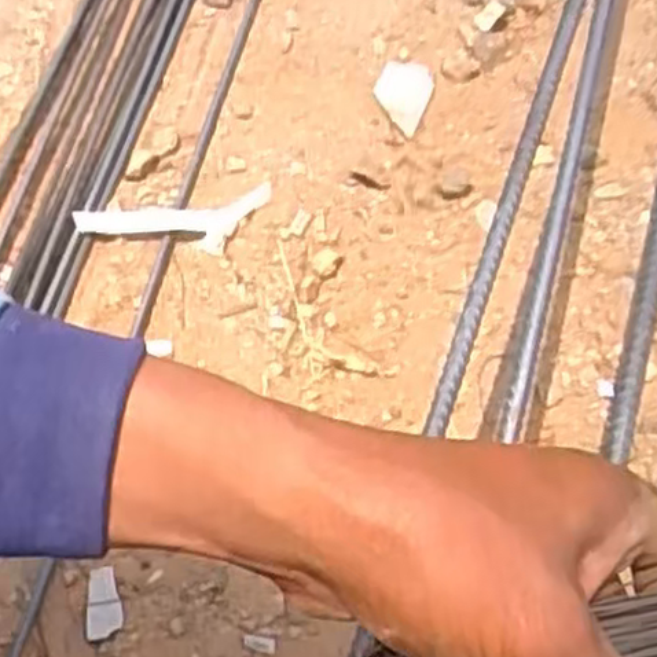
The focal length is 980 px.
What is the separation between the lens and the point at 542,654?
0.23m

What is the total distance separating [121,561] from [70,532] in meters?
0.37

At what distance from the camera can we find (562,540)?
25.0 cm

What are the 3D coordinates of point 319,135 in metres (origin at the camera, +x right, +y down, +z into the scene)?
(-0.008, -0.151, 0.766)

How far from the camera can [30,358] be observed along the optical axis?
9.78 inches

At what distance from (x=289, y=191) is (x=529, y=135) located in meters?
0.24

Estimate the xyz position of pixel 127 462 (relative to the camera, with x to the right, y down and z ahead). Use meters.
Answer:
(-0.052, 0.035, 0.250)

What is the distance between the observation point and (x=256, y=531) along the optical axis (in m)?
0.25

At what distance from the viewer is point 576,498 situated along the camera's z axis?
10.27 inches

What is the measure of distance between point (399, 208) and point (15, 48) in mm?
327

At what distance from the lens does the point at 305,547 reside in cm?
24.9

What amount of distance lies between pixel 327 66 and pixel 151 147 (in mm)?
164

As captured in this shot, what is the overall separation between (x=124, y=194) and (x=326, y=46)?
21.4cm

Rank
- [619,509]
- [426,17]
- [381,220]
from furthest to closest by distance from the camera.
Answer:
[426,17] > [381,220] > [619,509]

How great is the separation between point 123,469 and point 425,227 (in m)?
0.52

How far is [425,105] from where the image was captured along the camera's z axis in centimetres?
77.8

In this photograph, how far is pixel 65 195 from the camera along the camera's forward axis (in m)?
0.71

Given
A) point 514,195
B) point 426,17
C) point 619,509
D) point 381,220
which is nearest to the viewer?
point 619,509

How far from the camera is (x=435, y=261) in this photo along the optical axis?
730 mm

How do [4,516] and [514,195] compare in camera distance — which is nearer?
[4,516]

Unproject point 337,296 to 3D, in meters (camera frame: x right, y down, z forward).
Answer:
(0.006, -0.023, 0.706)

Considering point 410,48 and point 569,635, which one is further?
point 410,48

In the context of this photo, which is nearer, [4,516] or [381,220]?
[4,516]
